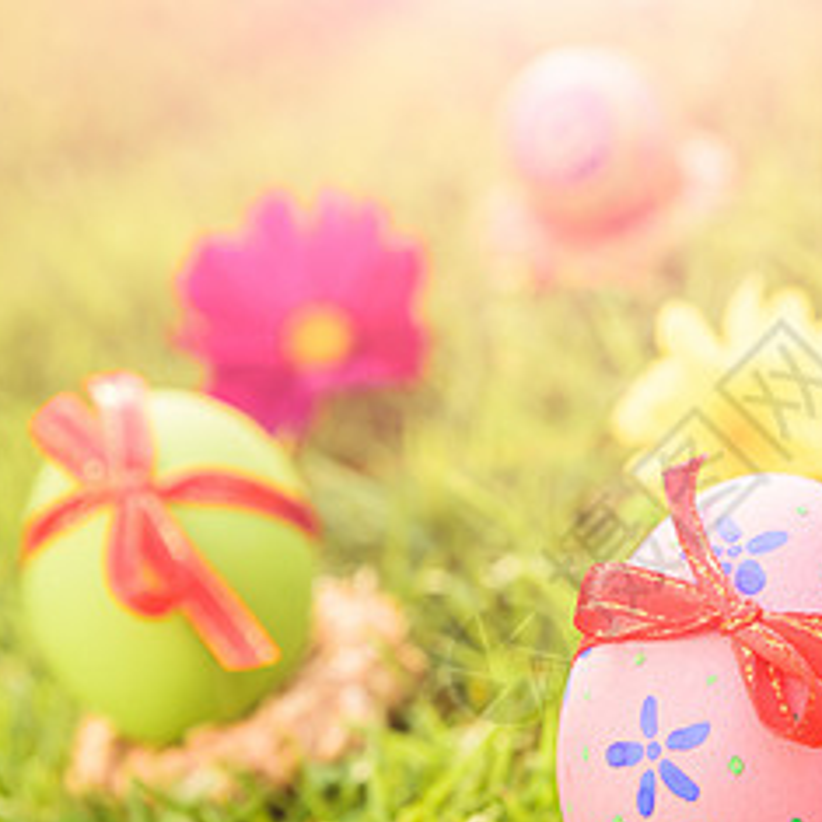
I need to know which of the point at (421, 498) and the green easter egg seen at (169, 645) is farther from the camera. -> The point at (421, 498).
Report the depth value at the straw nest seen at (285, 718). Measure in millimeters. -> 338 mm.
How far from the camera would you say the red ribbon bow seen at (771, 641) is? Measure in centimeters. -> 24.1 cm.
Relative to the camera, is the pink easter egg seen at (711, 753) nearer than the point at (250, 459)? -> Yes.
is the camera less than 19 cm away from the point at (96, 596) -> No.
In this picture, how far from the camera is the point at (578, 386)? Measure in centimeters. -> 41.0 cm.
